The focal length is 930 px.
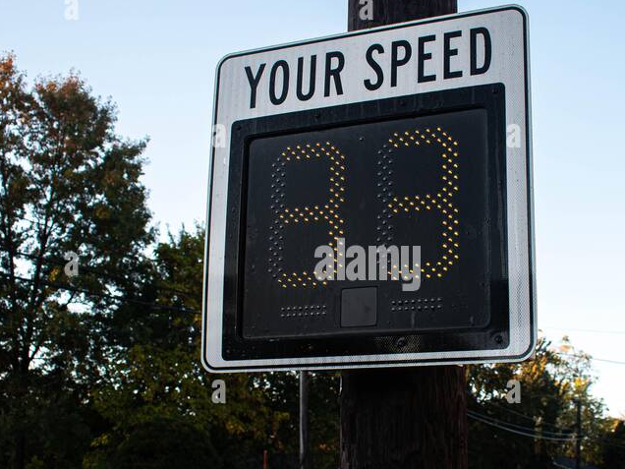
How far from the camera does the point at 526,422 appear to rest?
221ft

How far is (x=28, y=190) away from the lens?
34.7 metres

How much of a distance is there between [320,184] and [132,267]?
34.3 m

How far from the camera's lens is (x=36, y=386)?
33.8 metres

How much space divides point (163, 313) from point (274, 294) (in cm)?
3575

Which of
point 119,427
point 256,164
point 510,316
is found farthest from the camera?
point 119,427

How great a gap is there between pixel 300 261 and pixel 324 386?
127ft

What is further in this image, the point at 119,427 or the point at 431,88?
the point at 119,427

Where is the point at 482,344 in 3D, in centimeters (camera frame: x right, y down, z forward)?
(38, 25, 206)

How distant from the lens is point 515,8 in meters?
2.39

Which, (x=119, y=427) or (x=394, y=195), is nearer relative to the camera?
(x=394, y=195)

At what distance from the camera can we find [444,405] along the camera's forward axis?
236cm

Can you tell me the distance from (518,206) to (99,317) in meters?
33.5

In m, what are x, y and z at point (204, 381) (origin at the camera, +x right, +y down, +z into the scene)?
(-4.16, 5.72, 36.03)

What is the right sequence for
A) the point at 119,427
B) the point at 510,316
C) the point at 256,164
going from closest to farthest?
the point at 510,316, the point at 256,164, the point at 119,427

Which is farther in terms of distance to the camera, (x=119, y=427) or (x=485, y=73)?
(x=119, y=427)

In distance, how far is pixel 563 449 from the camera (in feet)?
254

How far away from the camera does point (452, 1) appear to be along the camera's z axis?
281 centimetres

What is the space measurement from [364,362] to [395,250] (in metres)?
0.28

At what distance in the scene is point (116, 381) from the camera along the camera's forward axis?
3475 centimetres

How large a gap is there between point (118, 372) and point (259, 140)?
33383mm

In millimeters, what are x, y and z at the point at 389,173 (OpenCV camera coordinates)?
(189, -148, 2284)

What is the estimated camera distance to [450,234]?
2177mm
